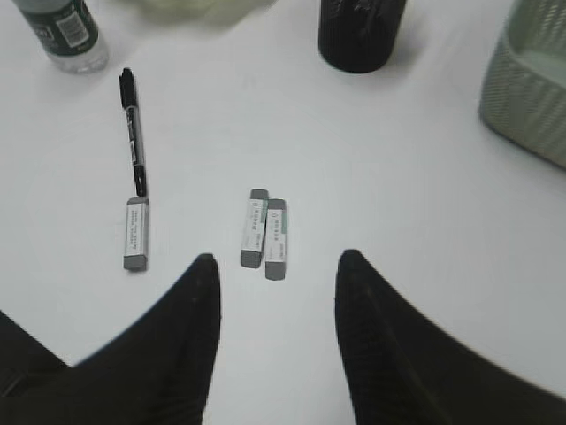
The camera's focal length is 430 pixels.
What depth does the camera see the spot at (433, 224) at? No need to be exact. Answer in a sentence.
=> In camera coordinates, the spot at (433, 224) has a depth of 338 mm.
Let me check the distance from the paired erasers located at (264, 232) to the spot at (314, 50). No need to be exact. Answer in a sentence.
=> Measured in 3D, the distance from the paired erasers located at (264, 232) to the spot at (314, 50) is 194 mm.
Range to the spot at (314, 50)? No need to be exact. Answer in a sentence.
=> The distance between the camera and the spot at (314, 50) comes out to 421 mm.
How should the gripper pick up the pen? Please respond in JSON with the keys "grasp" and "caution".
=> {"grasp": "Close the fingers across the narrow barrel near its middle.", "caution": "Use gentle force so that it does not roll or slip."}
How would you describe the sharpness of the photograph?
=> The photograph is somewhat soft, with blurred detail towards its edges.
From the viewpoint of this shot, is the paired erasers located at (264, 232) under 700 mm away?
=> yep
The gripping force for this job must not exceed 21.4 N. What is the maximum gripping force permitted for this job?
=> The maximum permitted gripping force is 21.4 N.
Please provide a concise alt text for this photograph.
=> A gripper with two dark fingers is held over a pale tabletop bearing a pen, small rectangular items and containers.
